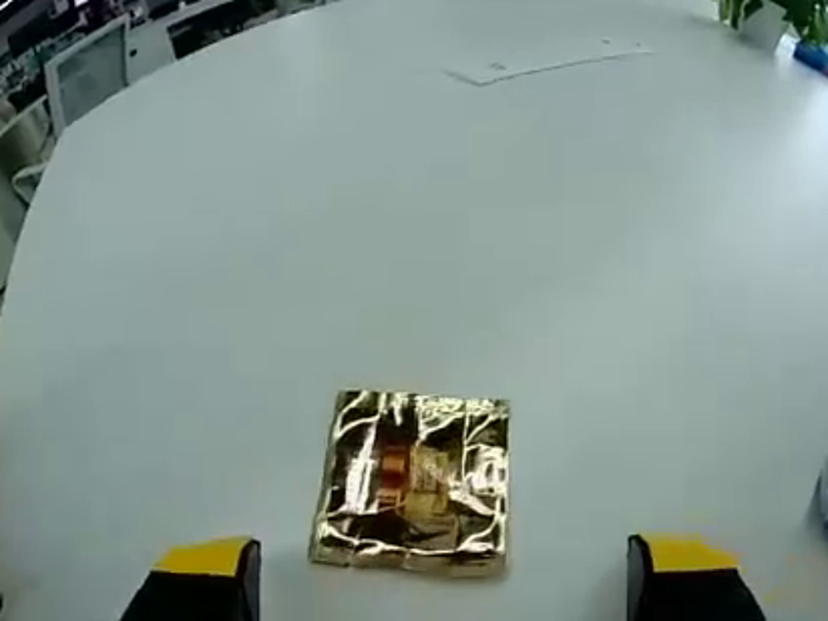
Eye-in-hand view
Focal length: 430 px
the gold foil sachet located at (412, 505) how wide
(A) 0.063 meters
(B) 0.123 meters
(A) 0.063 meters
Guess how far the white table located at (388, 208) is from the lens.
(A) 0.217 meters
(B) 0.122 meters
(A) 0.217 meters
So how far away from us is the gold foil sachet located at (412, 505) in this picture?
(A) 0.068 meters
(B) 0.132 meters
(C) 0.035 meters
(B) 0.132 meters
